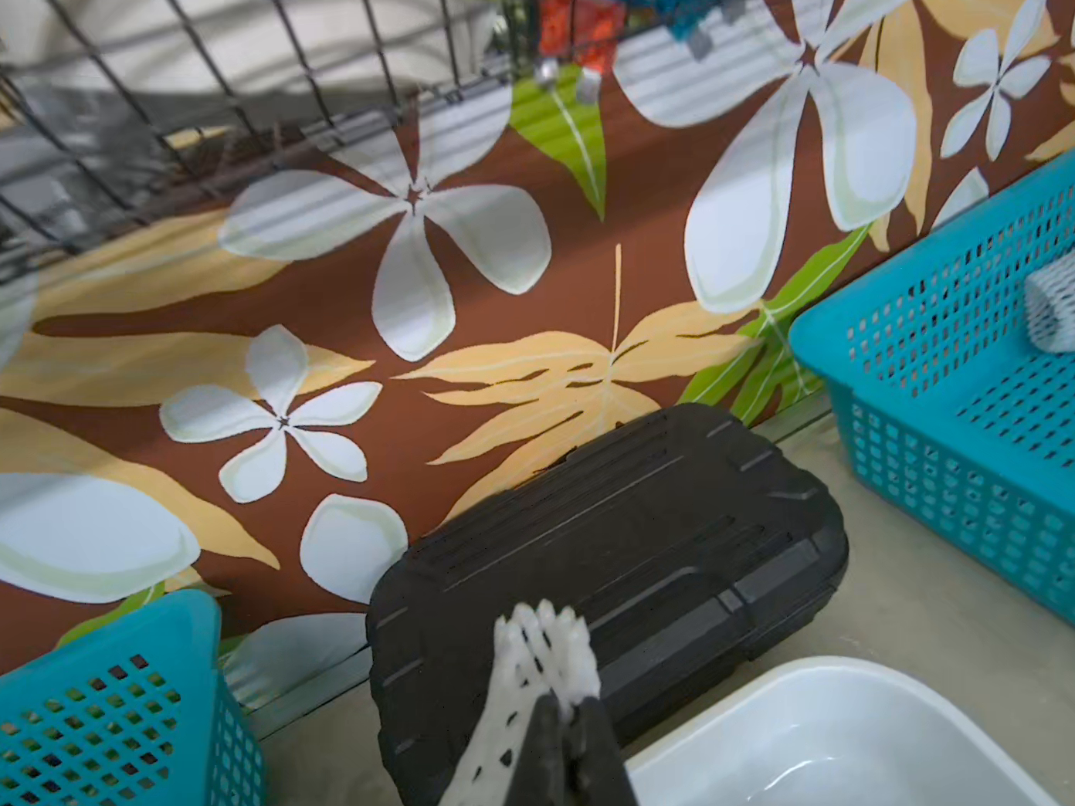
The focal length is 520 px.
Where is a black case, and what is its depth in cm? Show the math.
Location: (675, 532)
Opposite edges: (524, 483), (657, 721)
Apparent span = √((657 - 524)² + (721 - 483)²) = 273 px
Real span ≈ 14.0 cm
Distance from the camera = focal length × real span / apparent span = 520 × 14.0 / 273 = 26.7 cm
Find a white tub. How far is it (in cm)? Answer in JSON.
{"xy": [835, 790], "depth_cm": 22.6}
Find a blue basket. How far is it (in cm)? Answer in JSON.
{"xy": [78, 786], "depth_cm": 28.1}
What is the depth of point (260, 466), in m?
0.278
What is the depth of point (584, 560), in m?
0.269
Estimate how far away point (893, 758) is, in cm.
20.9
